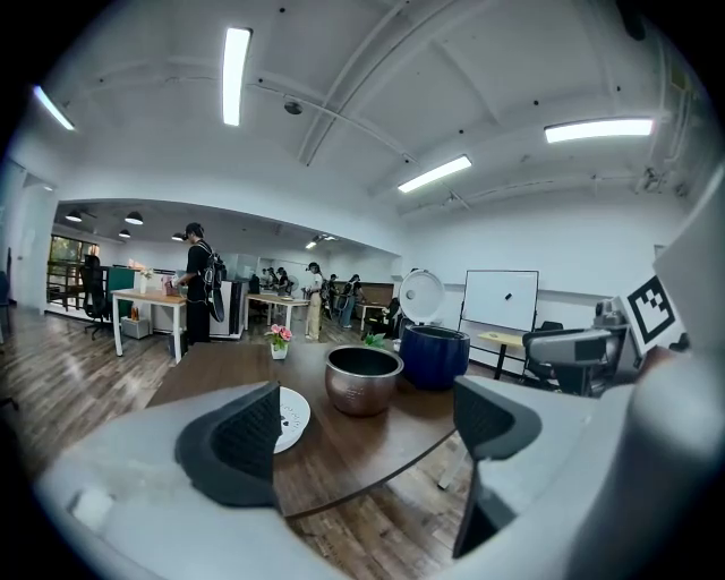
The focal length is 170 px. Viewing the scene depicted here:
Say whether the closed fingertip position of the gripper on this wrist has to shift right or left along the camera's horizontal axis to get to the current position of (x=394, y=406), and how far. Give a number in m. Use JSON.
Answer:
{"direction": "right", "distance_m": 0.071}

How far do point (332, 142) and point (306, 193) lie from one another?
100.2 cm

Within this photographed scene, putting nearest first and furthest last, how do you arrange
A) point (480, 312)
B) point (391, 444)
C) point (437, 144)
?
point (391, 444) < point (437, 144) < point (480, 312)

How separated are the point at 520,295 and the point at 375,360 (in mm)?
2695

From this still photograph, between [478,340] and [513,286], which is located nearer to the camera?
[513,286]

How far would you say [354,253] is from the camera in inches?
228.45

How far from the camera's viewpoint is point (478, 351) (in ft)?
8.882

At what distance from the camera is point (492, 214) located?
252.6 cm

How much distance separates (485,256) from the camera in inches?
104.64

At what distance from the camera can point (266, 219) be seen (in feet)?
8.287

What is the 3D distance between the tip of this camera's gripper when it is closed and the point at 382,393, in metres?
0.337

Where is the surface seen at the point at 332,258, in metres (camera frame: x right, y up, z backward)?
(-1.273, 1.346, -5.900)

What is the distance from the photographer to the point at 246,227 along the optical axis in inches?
173.06

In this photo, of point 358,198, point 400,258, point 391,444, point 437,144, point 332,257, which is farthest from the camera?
point 332,257

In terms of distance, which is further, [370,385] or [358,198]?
[358,198]

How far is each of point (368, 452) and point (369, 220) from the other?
3.828 meters

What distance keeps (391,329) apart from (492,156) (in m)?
3.248

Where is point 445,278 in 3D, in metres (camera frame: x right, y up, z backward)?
(1.563, 0.385, -3.314)

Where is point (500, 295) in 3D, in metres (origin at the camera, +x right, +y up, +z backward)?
(2.064, 0.032, -2.325)

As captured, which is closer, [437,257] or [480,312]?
[480,312]

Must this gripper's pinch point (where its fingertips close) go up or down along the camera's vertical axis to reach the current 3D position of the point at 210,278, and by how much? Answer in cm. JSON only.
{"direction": "up", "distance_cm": 27.9}

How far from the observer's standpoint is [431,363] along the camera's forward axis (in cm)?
55.9

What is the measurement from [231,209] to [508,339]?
447.4 cm

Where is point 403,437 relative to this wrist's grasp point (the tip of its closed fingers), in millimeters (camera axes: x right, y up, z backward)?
(75, -282, -229)

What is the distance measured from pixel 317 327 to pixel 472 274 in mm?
3052

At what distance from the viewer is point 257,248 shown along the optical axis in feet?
15.339

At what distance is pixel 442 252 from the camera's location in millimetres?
3377
